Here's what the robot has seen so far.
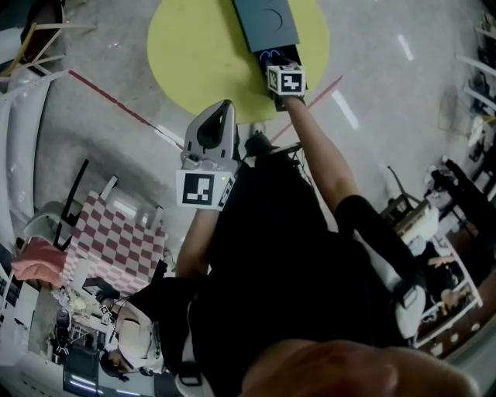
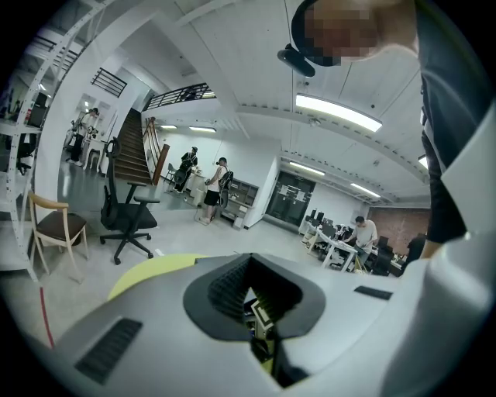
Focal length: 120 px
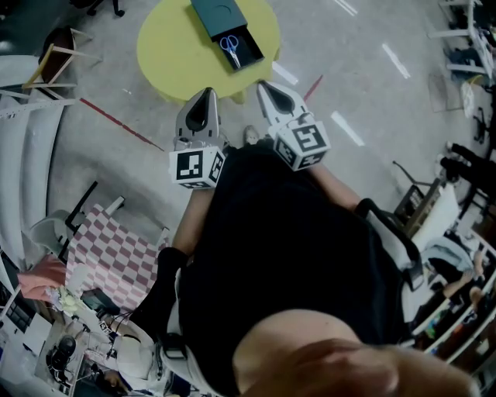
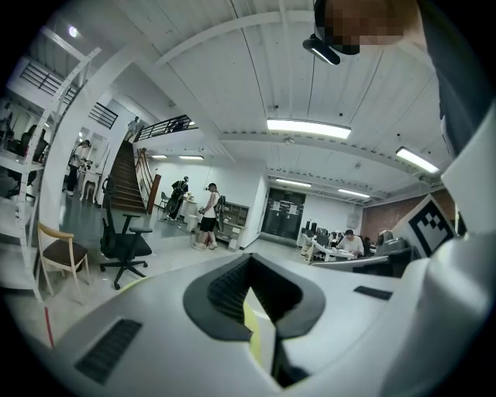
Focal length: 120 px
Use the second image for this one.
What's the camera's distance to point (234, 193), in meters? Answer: Roughly 3.26 m
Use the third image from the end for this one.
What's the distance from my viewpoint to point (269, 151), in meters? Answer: Roughly 3.13 m
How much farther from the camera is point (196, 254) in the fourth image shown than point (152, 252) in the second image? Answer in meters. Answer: 1.04 m
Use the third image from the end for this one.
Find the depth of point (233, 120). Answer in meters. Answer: Roughly 2.80 m
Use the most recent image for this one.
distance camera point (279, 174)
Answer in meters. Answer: Roughly 3.93 m
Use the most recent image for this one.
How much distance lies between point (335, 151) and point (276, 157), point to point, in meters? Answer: Roughly 1.54 m
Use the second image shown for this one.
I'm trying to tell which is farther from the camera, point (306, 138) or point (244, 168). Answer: Point (244, 168)
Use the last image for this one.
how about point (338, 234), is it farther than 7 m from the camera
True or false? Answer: False
